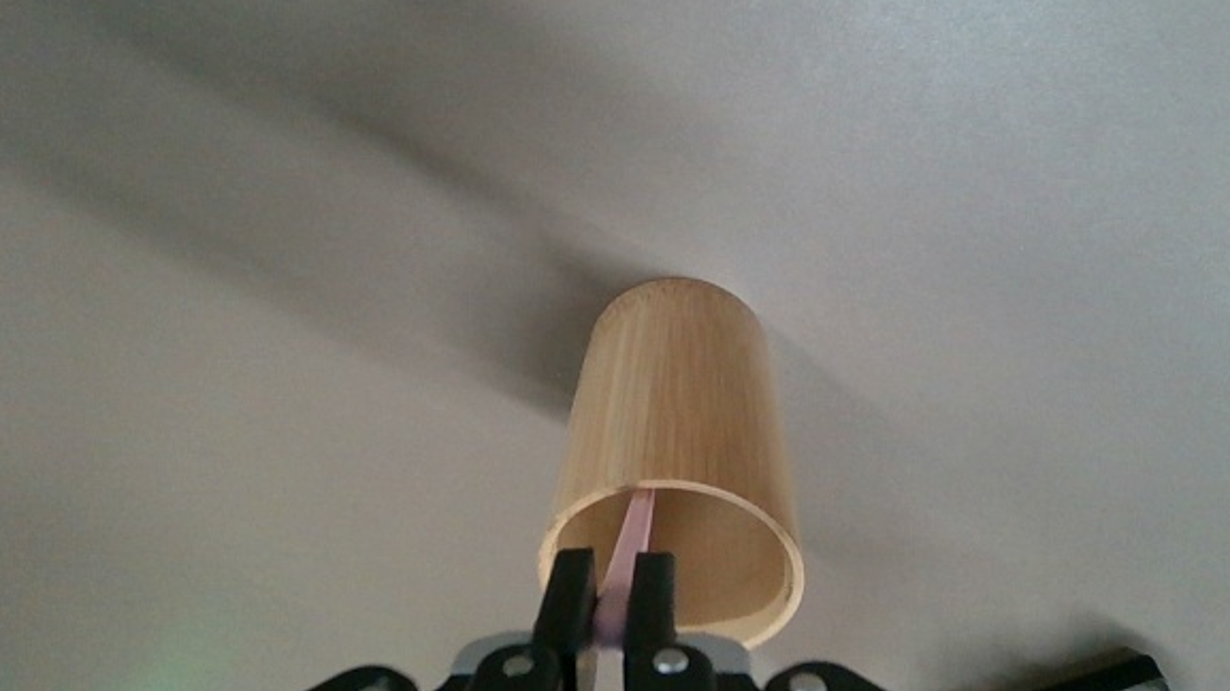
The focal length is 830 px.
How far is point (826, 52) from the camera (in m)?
0.295
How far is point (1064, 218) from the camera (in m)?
0.322
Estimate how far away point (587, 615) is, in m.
0.140
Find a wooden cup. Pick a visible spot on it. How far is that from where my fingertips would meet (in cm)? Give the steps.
Where the fingertips would meet: at (615, 591), depth ≈ 16.4 cm
Wooden cup: at (672, 414), depth ≈ 26.1 cm
Ahead = object depth − fingertip depth = 26.1 − 16.4 = 9.7 cm
Right of the fingertips ≈ 1.2 cm
Down from the fingertips ≈ -2.1 cm
Distance = √(ahead² + right² + down²) = √(9.7² + 1.2² + (-2.1)²) = 10.0 cm
